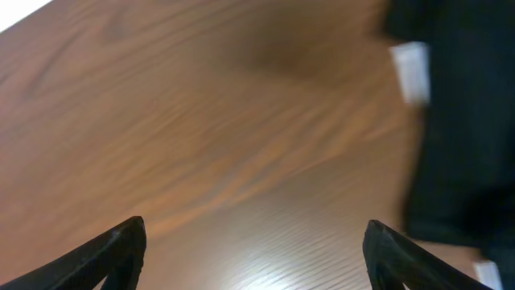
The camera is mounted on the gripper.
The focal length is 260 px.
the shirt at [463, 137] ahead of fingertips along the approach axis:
16.1 cm
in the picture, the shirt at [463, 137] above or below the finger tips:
above
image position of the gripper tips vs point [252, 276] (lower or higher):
higher
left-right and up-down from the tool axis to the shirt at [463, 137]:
right: 20.1 cm, down: 2.7 cm
